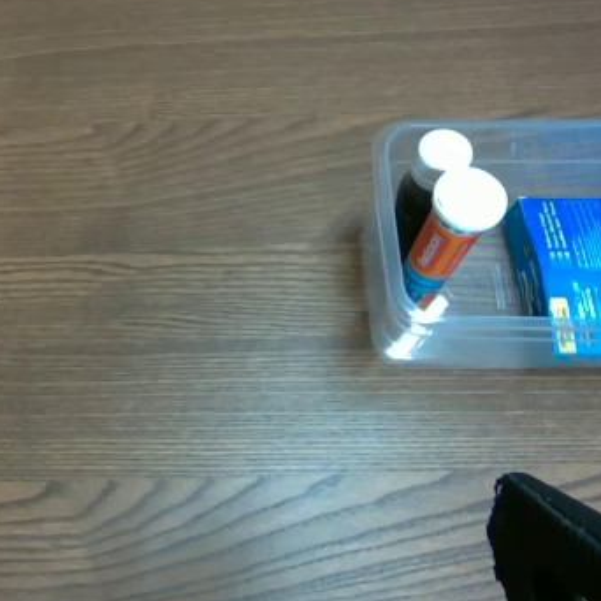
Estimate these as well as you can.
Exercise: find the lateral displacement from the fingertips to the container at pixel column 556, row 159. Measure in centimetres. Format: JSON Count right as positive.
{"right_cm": 21.5}
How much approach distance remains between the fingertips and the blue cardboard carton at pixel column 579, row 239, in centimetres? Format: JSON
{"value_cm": 28.4}
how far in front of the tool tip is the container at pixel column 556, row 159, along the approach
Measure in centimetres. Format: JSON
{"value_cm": 29.0}
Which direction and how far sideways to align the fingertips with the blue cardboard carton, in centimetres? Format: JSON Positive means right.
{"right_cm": 24.0}
